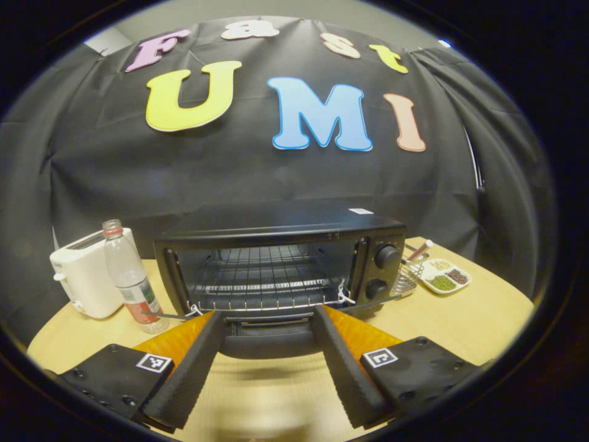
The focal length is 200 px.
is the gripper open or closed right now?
The gripper is open, with a wide gap between its two fingers.
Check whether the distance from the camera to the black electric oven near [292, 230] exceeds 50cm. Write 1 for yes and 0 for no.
0
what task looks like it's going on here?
The gripper seems to be working at the front of an appliance on the table, probably to open or close its door or move its rack.
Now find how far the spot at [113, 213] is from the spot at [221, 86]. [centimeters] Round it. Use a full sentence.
The actual distance between the spot at [221, 86] and the spot at [113, 213] is close to 60cm.
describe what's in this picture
A fisheye view past two black and orange gripper fingers shows a black toaster oven on a light wood table, with a white appliance and a clear bottle on the left, a divided tray of food on the right, and colorful letters on a black backdrop behind.
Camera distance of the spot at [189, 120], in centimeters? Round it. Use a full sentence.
Relative to the camera, the spot at [189, 120] sits at a depth of 47cm.
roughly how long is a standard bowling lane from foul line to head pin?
About 18.3 m (60 ft)
